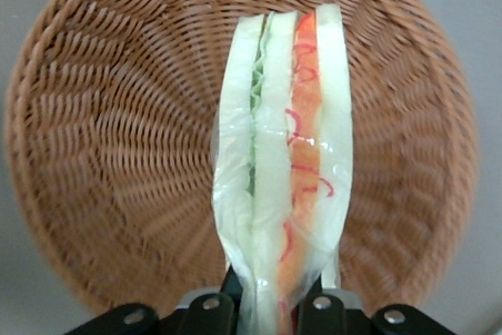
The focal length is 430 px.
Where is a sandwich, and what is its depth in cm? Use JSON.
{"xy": [287, 181], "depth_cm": 13.8}
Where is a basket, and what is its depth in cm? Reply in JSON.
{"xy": [99, 138], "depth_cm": 31.0}
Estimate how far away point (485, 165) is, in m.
0.319
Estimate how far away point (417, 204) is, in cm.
29.2
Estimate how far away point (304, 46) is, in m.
0.169
